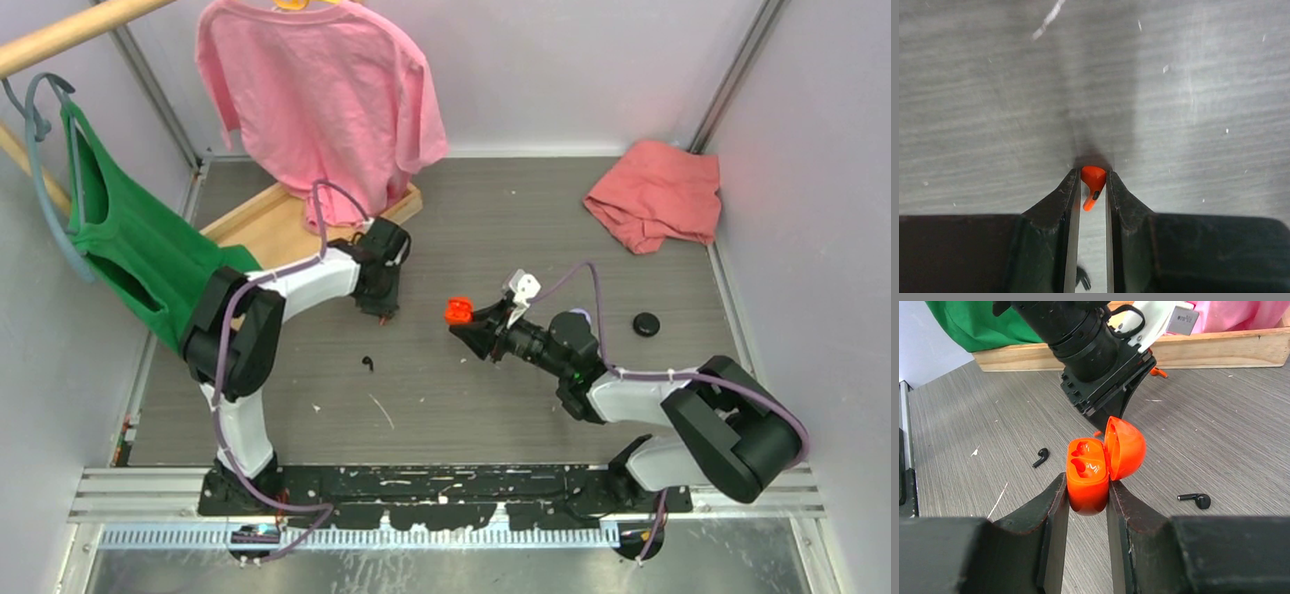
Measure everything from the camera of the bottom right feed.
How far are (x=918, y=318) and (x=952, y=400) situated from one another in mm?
220

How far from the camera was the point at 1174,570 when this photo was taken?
34 mm

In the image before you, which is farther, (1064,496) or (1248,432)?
(1248,432)

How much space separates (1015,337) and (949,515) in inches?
15.00

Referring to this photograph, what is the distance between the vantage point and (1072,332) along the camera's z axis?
8.05 inches

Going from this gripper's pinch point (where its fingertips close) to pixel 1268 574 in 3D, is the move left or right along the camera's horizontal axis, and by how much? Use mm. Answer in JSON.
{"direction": "right", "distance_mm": 24}

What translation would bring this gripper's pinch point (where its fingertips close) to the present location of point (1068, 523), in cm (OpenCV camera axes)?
(-2.3, 6.5, 12.5)

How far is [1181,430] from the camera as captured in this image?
12.61 inches

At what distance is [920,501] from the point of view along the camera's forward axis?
0.343m

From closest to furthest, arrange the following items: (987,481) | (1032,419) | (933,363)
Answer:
(987,481) < (1032,419) < (933,363)

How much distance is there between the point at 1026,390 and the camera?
0.456 m

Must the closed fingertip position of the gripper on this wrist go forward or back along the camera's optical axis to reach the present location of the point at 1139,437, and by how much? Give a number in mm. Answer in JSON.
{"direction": "back", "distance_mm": 36}

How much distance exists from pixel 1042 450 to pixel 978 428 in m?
0.155

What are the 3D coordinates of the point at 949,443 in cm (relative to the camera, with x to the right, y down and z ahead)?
(-24.5, -1.3, 41.1)

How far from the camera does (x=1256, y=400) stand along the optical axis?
0.324 m

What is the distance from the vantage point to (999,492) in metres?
0.322

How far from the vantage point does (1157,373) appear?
1.309 feet

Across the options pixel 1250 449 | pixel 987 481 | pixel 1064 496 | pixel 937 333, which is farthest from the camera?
pixel 937 333

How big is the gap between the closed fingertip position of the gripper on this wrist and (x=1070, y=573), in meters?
0.141

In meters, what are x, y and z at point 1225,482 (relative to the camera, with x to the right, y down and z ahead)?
(0.148, 0.035, 0.264)

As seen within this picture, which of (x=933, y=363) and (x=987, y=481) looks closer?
(x=987, y=481)

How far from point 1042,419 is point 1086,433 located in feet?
0.285

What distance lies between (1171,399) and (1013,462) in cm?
25.3

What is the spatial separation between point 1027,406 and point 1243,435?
0.333m

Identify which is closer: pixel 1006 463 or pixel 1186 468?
pixel 1186 468

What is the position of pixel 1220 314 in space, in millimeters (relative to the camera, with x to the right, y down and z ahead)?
(184, -193, 337)

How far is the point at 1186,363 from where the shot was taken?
0.389 m
